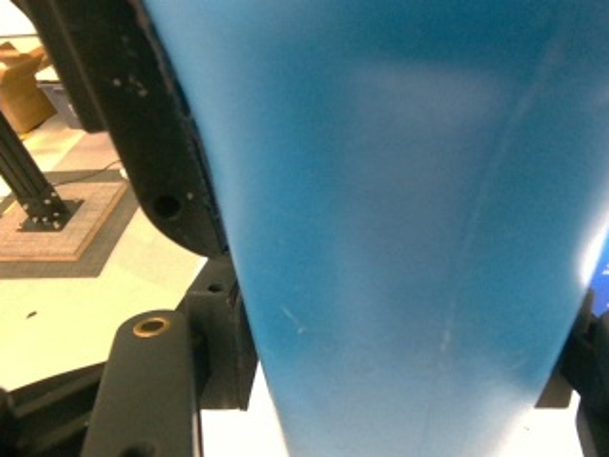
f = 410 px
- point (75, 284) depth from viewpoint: 1.625 metres
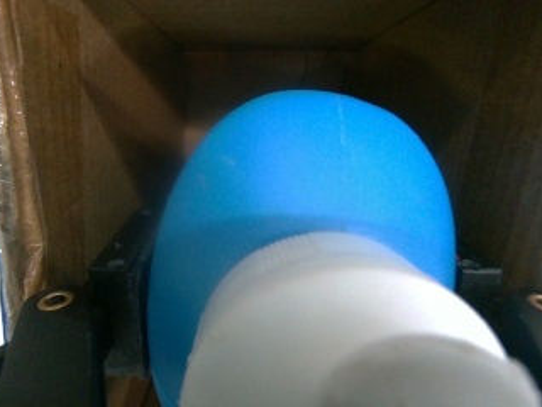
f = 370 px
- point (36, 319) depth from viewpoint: 0.062 metres
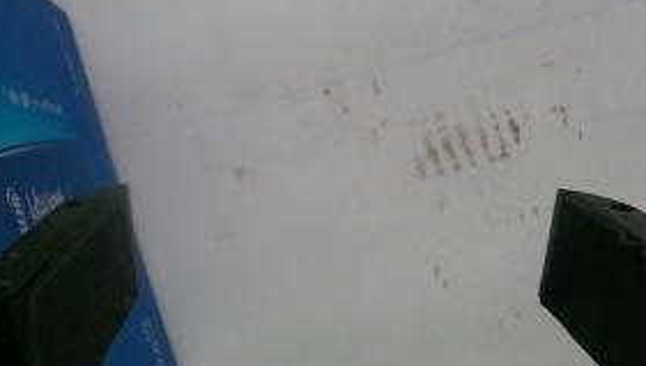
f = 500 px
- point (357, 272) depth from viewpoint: 0.330 metres
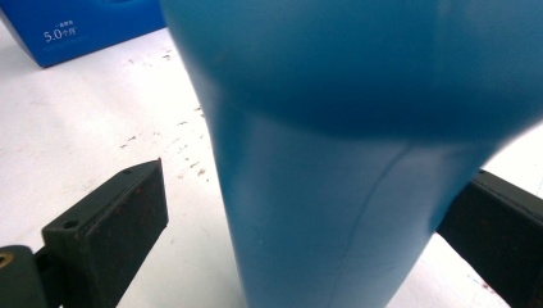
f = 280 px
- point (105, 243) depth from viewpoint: 0.063 metres
